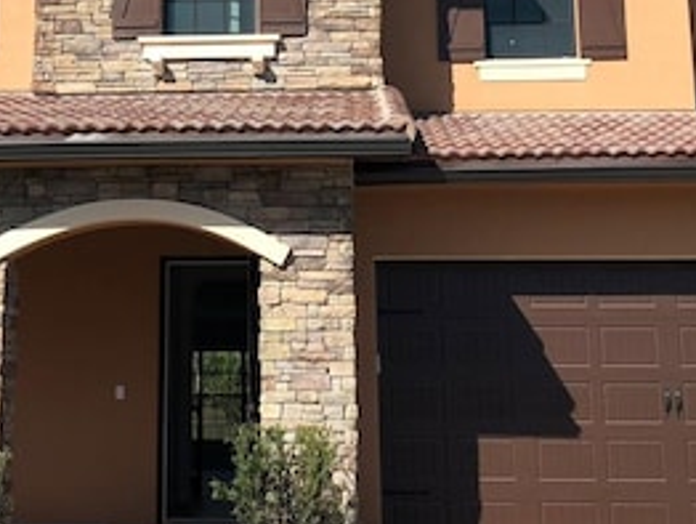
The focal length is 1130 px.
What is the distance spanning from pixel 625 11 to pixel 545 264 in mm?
3342

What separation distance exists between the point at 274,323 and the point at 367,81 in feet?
10.2

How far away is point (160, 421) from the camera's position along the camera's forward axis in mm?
12691

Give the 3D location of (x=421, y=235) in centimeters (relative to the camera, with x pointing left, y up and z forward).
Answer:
(-73, 29, 1157)

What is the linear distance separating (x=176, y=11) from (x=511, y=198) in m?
4.22

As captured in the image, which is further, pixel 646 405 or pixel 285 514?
pixel 646 405

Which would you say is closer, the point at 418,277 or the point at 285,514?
the point at 285,514

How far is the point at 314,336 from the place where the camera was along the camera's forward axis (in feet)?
33.7

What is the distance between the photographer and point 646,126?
12.2 metres

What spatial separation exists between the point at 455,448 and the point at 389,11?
16.1 feet

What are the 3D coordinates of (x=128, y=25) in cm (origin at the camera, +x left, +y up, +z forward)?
(242, 260, 1211)

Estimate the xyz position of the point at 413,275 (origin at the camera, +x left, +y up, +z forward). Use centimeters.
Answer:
(-65, -12, 1165)

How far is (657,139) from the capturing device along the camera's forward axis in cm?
1151

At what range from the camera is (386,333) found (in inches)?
455

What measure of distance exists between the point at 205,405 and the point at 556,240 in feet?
14.4

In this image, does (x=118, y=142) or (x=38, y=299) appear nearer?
(x=118, y=142)

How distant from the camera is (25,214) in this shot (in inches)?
411

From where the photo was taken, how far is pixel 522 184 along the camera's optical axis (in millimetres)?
11350

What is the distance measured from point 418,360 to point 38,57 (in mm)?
5247

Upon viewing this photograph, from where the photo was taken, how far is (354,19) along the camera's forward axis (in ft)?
39.7

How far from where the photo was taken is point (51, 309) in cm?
1281
